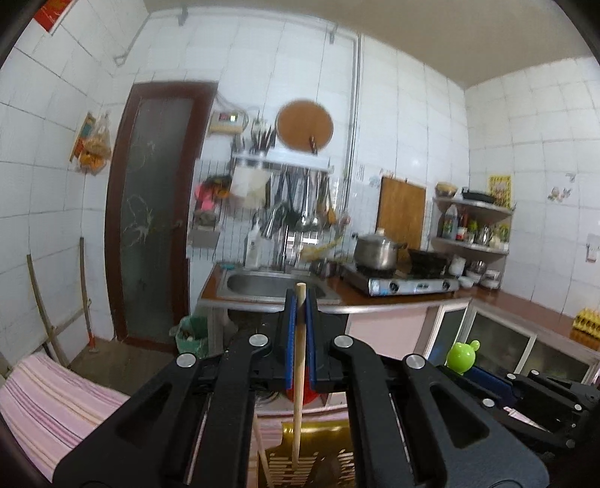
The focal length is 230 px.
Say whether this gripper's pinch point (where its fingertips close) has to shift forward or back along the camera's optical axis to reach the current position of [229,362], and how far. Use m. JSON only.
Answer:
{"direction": "back", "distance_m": 0.060}

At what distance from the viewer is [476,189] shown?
5.490 ft

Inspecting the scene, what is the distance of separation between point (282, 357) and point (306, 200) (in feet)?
4.205

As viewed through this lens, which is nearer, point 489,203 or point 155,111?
point 155,111

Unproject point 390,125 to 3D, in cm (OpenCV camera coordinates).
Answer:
(67.4, -84.3, 148.3)

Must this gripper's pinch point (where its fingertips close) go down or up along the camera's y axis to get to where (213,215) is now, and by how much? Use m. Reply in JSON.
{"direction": "up", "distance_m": 0.165}

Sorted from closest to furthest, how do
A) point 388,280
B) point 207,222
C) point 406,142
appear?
point 388,280 → point 207,222 → point 406,142

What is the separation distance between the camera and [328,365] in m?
0.072

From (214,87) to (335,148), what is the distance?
0.889 meters

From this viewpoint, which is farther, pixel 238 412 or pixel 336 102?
pixel 336 102

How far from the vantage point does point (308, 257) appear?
139.8 cm

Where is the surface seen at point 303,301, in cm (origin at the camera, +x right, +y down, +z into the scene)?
(0.2, 3.3, 11.8)

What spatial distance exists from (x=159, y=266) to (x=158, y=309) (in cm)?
30.8

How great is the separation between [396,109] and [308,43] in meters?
0.841

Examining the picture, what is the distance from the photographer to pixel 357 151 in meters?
1.443

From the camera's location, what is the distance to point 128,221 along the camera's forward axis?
118.3 centimetres

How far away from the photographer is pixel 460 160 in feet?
5.596

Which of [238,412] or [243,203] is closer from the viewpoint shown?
[238,412]

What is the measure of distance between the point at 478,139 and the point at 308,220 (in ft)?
6.280

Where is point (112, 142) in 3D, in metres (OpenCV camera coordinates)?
(-1.230, -0.635, 1.050)

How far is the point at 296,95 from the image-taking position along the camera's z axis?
1299 millimetres

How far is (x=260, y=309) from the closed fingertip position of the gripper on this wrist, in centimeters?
74.1

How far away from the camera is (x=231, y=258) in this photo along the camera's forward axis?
52.93 inches

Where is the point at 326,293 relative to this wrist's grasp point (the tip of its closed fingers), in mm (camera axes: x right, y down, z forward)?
(122, 214, 922)

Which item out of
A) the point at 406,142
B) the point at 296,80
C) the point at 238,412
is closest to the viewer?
the point at 238,412

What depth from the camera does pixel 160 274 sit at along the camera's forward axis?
1.277 meters

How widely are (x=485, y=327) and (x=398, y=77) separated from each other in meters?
1.963
